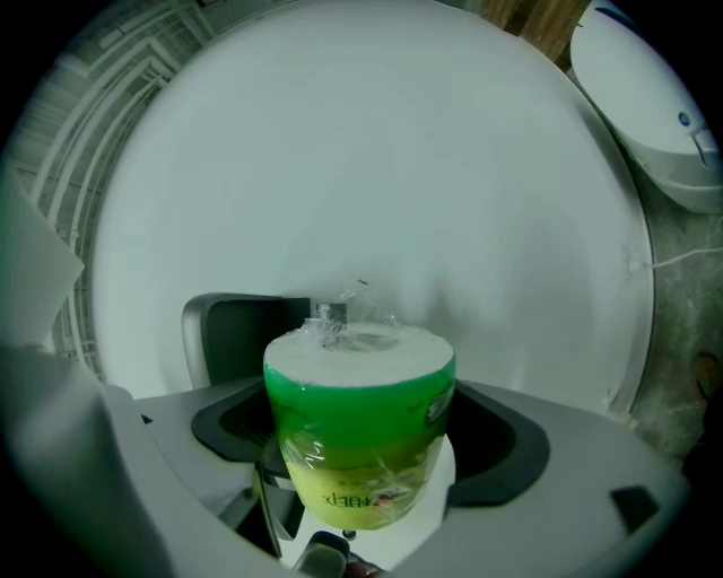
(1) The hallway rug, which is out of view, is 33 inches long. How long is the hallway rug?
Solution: 33 inches
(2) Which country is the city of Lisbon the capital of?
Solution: Lisbon is the capital of Portugal.
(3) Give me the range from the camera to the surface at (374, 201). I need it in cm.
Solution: About 15.7 cm
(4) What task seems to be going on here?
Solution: Holding or moving a packaged item
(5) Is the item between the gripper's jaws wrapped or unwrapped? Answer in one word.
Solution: Wrapped
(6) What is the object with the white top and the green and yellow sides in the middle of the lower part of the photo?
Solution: It looks like a roll or tub-shaped item in clear plastic wrapping.
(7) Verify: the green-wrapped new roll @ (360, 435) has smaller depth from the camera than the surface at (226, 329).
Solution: Yep
